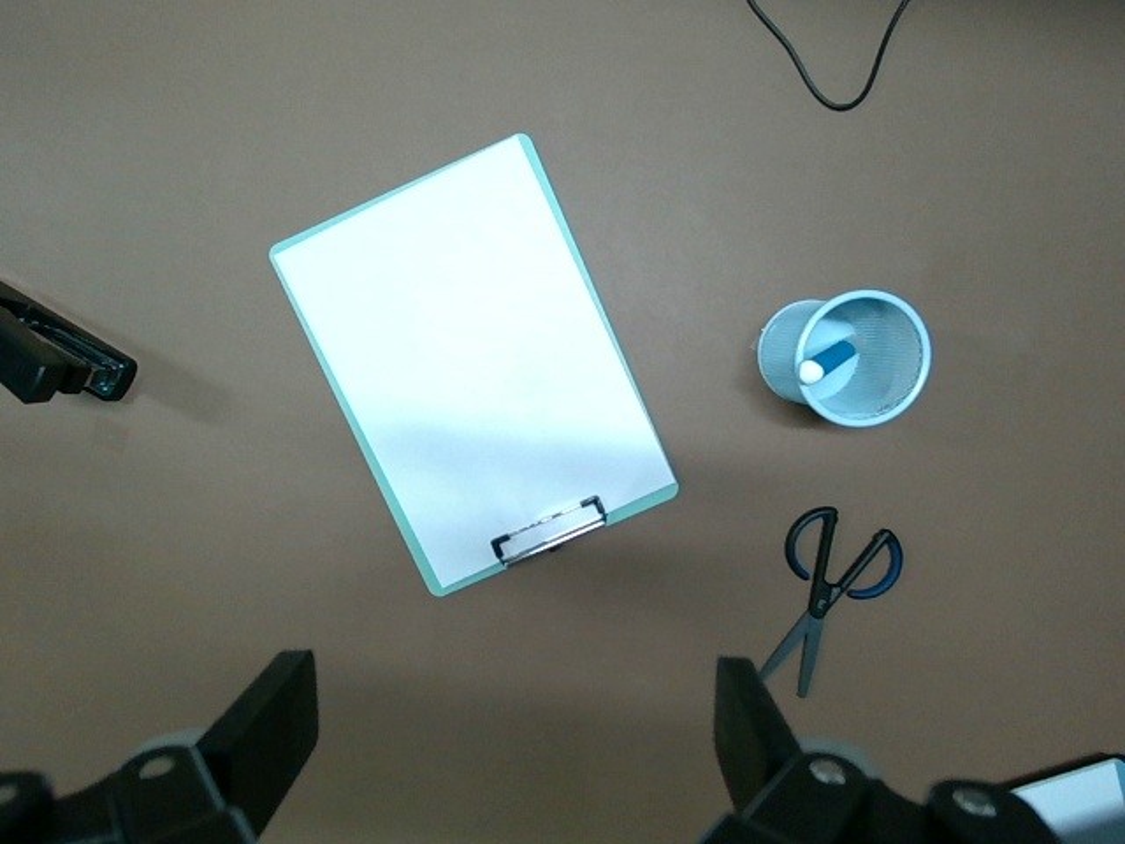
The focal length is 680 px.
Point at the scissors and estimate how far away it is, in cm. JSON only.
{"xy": [827, 593], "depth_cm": 55.7}
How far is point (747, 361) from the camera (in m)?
0.541
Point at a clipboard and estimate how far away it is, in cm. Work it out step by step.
Pixel: (447, 306)
Endpoints: (397, 191), (554, 546)
Span in pixels = √((554 − 397)² + (546 − 191)²) = 388 px
True span ≈ 30.6 cm
Distance from the camera = focal length × true span / span in pixels = 680 × 30.6 / 388 = 53.6 cm
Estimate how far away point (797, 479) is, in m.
0.552
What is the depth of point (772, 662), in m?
0.567
